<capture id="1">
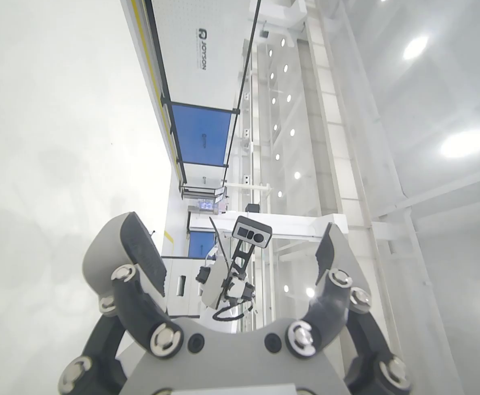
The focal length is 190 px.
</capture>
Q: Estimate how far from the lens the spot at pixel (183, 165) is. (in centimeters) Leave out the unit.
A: 350.3
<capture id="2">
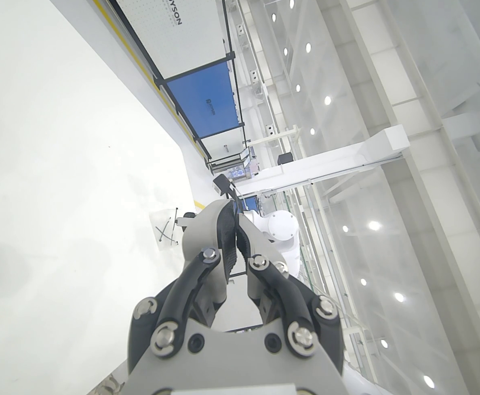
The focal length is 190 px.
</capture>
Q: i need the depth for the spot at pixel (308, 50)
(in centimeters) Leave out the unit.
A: 448.0
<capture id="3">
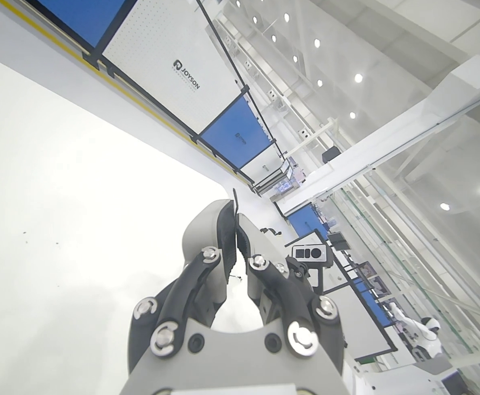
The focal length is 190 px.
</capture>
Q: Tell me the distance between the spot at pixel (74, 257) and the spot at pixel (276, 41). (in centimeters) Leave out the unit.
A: 664.1
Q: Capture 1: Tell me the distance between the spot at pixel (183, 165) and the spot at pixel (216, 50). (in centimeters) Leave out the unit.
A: 192.4
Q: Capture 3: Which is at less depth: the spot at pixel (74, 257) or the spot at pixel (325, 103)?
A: spot at pixel (74, 257)
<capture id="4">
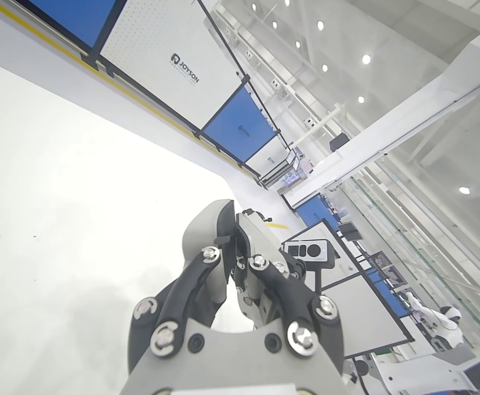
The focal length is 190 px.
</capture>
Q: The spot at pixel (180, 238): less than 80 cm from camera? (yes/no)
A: yes
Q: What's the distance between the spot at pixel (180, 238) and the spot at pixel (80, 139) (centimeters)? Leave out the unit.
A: 25.2
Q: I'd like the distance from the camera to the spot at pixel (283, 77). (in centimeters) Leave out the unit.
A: 515.0
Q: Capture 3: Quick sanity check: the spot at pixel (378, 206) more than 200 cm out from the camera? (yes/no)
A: yes
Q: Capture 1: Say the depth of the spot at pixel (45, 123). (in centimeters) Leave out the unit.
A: 18.2
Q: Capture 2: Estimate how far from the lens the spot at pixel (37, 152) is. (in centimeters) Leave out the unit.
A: 21.8
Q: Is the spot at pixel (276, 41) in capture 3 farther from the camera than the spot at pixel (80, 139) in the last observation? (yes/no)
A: yes
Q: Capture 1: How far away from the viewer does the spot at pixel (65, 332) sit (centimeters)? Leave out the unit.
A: 20.2
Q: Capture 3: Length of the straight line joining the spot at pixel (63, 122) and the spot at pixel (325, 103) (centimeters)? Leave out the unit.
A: 568.6
